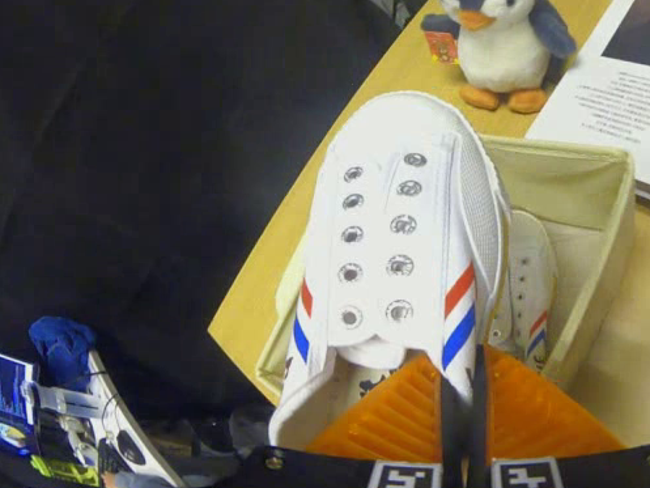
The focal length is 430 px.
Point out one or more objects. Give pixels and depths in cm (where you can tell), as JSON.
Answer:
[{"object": "open storage box", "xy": [599, 242]}, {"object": "white shoe", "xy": [399, 242], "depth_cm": 14.3}]

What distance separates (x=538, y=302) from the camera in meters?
0.334

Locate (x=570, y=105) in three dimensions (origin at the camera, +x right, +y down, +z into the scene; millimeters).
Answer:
(222, -145, 327)

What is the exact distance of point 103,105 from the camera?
76.6 centimetres

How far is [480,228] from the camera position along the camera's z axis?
13.9 cm

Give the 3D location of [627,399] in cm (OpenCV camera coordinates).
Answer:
(24.1, 17.1, 28.4)

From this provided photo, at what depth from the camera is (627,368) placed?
0.292 m

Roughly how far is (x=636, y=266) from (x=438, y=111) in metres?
0.287

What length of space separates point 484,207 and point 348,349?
0.246ft

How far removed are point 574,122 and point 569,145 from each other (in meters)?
0.136

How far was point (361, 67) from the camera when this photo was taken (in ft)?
3.370

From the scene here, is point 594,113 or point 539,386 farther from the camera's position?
point 594,113

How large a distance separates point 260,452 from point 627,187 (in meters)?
0.225

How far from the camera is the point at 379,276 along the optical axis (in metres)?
0.142

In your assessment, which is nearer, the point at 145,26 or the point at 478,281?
the point at 478,281

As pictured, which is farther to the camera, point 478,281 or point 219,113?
point 219,113

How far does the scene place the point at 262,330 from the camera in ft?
1.966

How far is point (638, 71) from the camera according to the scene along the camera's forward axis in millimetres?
280
